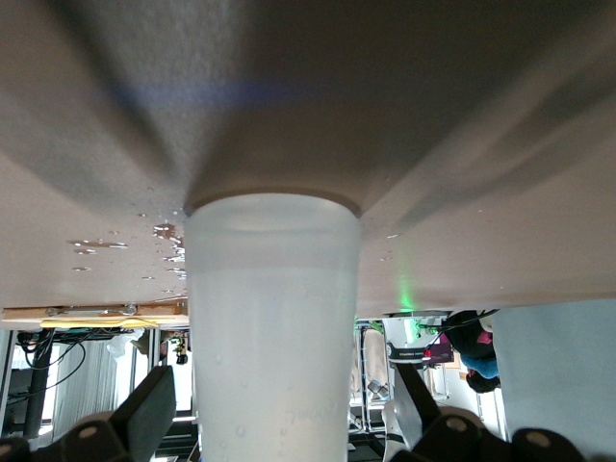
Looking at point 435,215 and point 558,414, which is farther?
point 558,414

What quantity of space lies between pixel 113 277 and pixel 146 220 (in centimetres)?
16.9

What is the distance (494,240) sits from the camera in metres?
0.213

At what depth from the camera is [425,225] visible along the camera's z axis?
0.176 meters

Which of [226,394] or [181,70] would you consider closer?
[181,70]

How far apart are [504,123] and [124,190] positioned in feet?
0.366

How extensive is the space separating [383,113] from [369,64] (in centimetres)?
1.7

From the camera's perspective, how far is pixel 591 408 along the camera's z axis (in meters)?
1.466

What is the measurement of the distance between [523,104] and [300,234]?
0.072m

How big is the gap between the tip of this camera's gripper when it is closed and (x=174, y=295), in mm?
309

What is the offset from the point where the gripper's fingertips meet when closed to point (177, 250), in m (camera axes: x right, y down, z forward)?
(-0.064, -0.050, 0.045)

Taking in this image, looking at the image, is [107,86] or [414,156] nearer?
[107,86]

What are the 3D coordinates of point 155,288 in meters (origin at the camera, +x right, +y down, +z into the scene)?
(-0.153, 0.055, 0.367)

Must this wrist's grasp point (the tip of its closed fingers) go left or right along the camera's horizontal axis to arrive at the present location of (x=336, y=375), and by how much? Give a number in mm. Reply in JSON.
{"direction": "right", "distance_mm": 20}

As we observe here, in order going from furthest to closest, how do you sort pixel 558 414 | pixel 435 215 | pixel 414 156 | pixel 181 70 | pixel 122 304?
pixel 558 414 > pixel 122 304 > pixel 435 215 > pixel 414 156 > pixel 181 70

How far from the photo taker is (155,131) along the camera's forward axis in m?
0.086

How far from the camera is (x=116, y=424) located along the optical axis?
0.370ft

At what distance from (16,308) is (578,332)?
1.839 m

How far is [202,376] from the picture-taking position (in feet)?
0.422

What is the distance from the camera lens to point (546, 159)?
0.356 feet

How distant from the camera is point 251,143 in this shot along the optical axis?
94 mm

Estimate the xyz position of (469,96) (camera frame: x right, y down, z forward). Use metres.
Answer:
(0.033, -0.028, 0.077)

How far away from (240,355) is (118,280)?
0.234 meters

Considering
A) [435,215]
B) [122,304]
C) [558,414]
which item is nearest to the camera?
[435,215]

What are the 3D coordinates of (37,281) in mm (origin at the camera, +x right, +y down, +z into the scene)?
(-221, 40, 298)

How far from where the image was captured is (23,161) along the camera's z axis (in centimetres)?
9.7

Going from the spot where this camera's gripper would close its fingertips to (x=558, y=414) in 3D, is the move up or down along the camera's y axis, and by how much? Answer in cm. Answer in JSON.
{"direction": "down", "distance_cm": 74.0}
